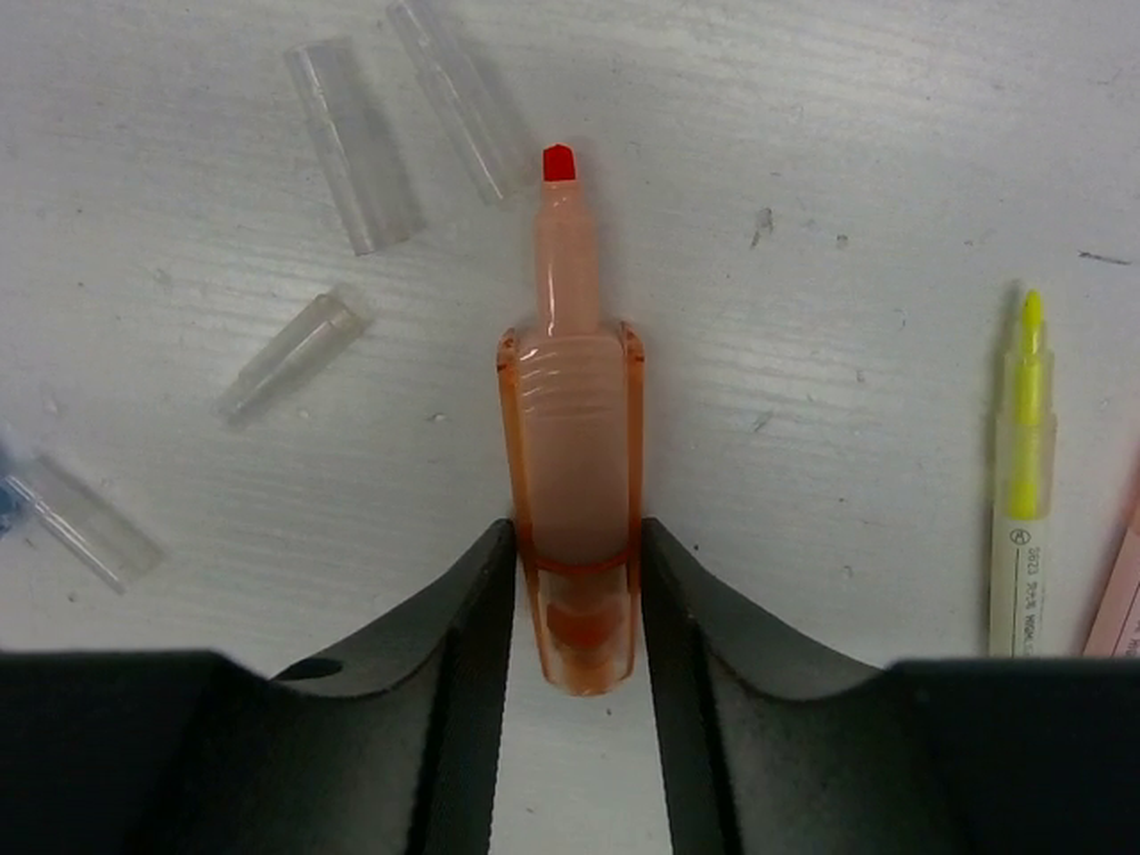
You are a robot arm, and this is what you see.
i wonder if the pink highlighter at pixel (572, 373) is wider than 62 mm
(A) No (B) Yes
(A) No

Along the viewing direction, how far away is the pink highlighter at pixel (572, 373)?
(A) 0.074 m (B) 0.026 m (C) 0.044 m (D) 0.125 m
(D) 0.125 m

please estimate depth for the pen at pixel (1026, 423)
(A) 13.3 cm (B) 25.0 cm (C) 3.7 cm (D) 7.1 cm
(A) 13.3 cm

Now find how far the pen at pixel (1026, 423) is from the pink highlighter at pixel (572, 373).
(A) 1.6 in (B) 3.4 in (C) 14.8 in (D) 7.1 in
(B) 3.4 in

